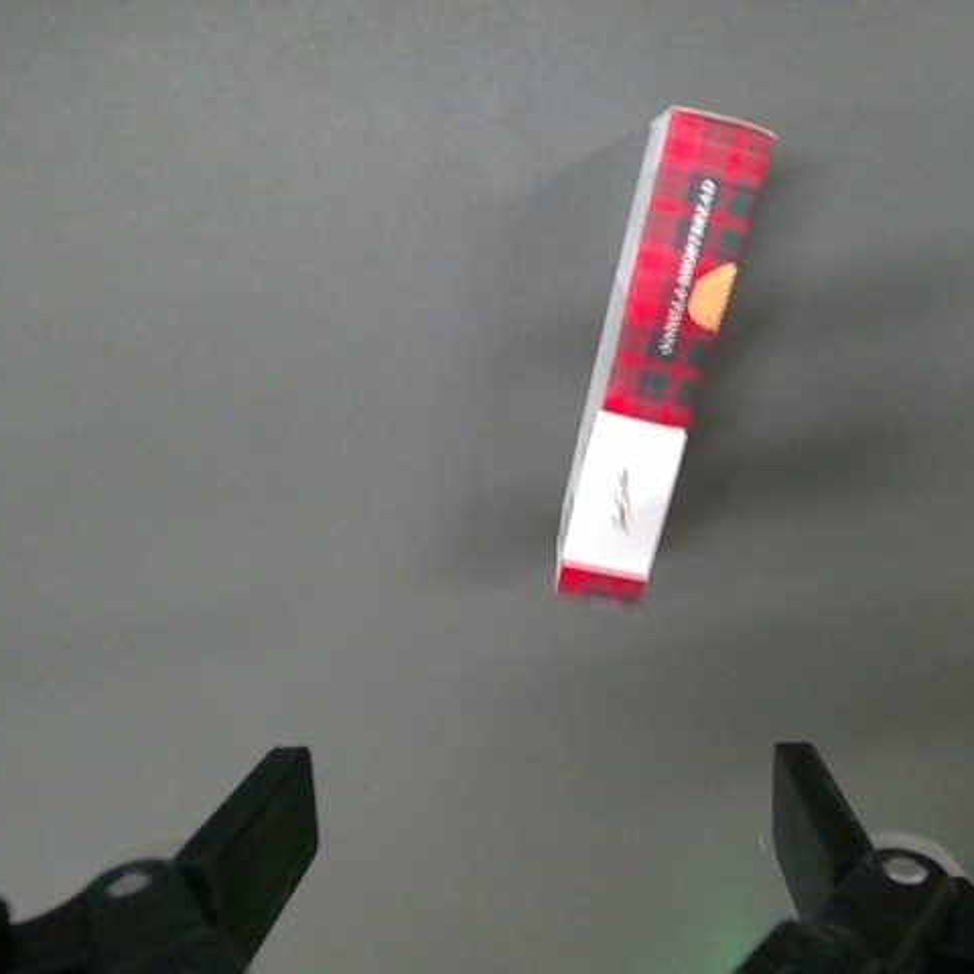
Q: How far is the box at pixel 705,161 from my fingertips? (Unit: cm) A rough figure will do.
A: 23 cm.
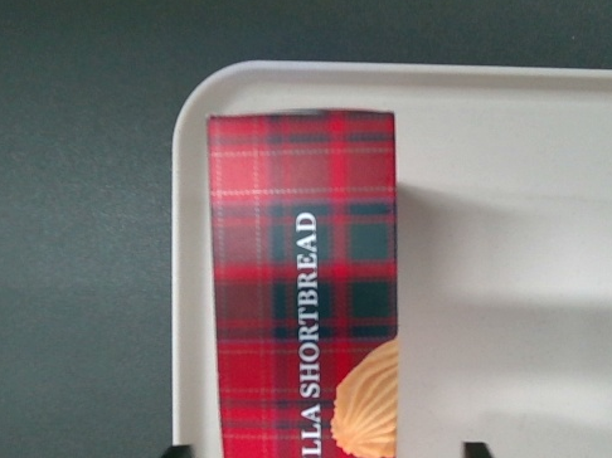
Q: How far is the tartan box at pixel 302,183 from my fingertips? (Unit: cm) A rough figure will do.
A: 10 cm.
